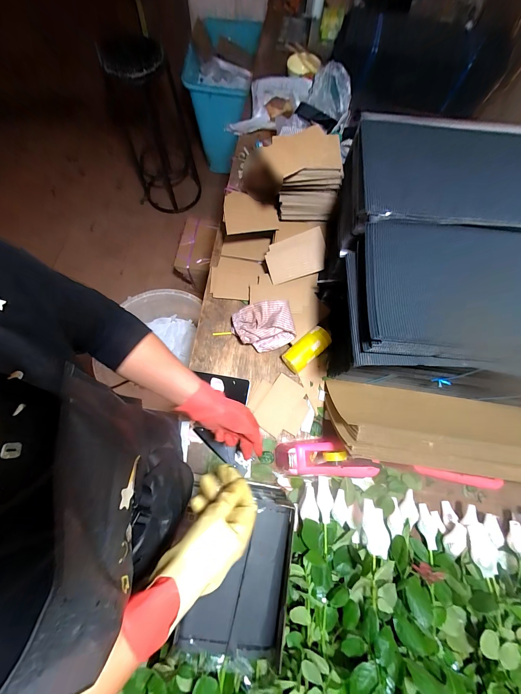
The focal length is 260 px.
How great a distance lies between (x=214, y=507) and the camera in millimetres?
346

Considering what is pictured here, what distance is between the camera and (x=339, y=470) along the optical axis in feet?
1.766

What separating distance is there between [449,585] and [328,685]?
10.83 inches

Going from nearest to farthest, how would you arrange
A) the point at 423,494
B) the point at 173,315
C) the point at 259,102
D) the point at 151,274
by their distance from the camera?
1. the point at 423,494
2. the point at 259,102
3. the point at 173,315
4. the point at 151,274

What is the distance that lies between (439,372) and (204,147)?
2078 millimetres

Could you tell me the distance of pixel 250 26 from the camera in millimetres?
1412

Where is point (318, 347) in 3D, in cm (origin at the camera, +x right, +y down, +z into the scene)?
(14.1, 0.1, 64.4)

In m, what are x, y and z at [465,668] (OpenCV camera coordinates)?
(0.362, 0.567, 0.465)

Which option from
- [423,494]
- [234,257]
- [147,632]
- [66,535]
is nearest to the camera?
[66,535]

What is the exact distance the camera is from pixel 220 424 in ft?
1.484

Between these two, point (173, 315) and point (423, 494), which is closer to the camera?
point (423, 494)

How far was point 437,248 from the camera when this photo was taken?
45.9cm

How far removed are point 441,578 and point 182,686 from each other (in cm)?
47.0

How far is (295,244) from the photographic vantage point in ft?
2.266

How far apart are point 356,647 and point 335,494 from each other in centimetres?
22.2

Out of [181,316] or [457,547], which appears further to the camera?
[181,316]

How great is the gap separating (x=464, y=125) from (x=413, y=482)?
711 millimetres

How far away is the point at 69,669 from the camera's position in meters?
0.199

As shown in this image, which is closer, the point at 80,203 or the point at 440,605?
the point at 440,605

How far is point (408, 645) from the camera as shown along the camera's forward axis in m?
0.447

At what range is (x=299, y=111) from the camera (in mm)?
775

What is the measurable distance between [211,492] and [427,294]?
538 millimetres

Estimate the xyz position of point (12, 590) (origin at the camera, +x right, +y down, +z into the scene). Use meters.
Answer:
(-0.154, 0.151, 0.164)
